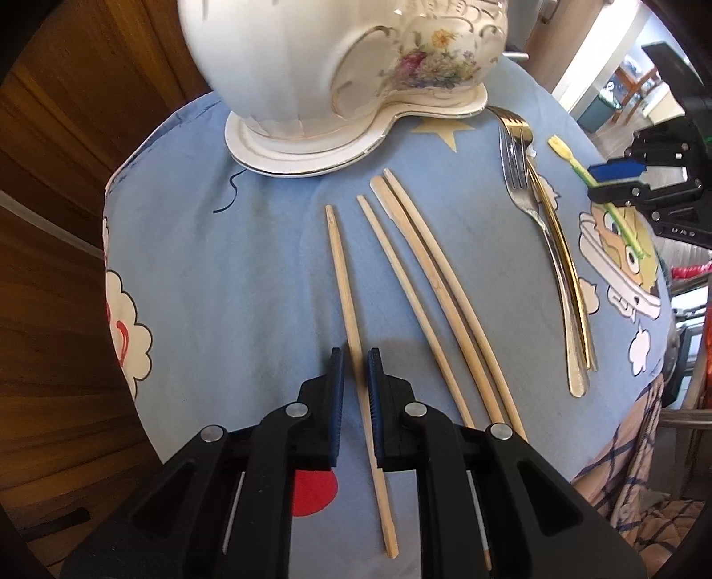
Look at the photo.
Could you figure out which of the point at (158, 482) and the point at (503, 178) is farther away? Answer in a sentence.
Of the two, the point at (158, 482) and the point at (503, 178), the farther is the point at (503, 178).

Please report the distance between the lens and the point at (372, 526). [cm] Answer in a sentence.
The point at (372, 526) has a depth from the camera of 10.6 centimeters.

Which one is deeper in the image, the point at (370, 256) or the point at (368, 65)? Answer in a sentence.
Comparing the point at (368, 65) with the point at (370, 256), the object at greater depth is the point at (370, 256).

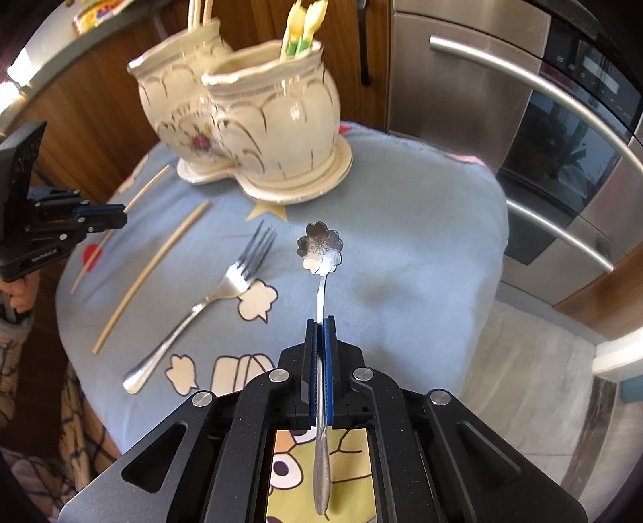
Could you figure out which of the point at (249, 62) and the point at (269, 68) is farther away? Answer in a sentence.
Of the two, the point at (249, 62) and the point at (269, 68), the farther is the point at (249, 62).

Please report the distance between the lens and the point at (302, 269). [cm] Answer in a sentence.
The point at (302, 269) has a depth from the camera of 17.2 centimeters.

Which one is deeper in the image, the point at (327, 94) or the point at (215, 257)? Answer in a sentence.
Comparing the point at (215, 257) with the point at (327, 94), the object at greater depth is the point at (215, 257).

